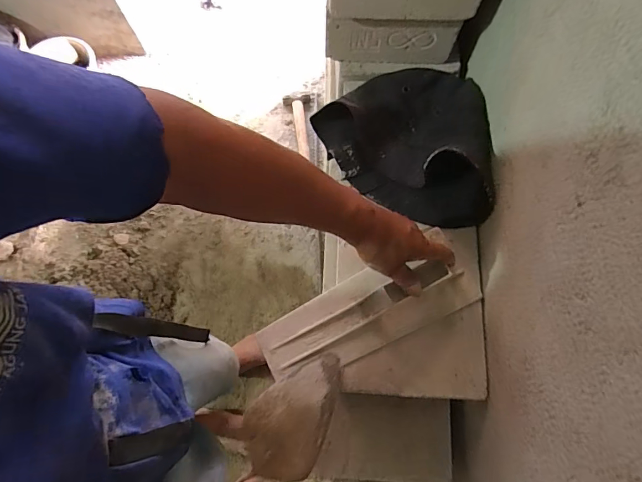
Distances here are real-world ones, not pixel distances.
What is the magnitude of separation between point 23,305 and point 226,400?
1.069 metres

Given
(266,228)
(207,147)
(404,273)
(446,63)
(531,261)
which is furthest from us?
(266,228)

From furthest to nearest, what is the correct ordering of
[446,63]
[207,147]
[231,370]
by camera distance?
1. [231,370]
2. [446,63]
3. [207,147]

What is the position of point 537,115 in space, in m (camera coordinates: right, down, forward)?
(0.232, -0.135, 0.425)

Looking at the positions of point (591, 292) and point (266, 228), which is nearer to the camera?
point (591, 292)

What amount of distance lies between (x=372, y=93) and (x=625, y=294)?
1.453 feet

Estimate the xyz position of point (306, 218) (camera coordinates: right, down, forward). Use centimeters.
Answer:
(-1.4, -2.2, 38.6)

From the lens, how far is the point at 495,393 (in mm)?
495

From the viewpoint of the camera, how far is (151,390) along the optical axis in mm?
430

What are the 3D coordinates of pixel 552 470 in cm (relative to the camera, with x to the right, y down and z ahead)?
(21.1, 20.9, 36.0)

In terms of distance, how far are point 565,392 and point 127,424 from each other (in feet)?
1.340

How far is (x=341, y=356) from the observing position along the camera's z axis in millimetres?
519

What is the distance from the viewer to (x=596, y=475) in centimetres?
30.4

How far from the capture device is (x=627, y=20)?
0.948ft

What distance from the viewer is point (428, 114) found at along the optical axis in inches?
23.25

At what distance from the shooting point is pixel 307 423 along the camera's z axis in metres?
0.452

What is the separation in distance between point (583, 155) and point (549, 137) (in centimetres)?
6.3

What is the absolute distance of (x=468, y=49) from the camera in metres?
0.621

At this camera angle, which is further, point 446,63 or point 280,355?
point 446,63

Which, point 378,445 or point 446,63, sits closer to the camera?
point 378,445

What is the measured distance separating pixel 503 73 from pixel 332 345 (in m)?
0.416

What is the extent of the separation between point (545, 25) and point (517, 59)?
0.060 meters

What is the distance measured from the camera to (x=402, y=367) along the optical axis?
51.5cm
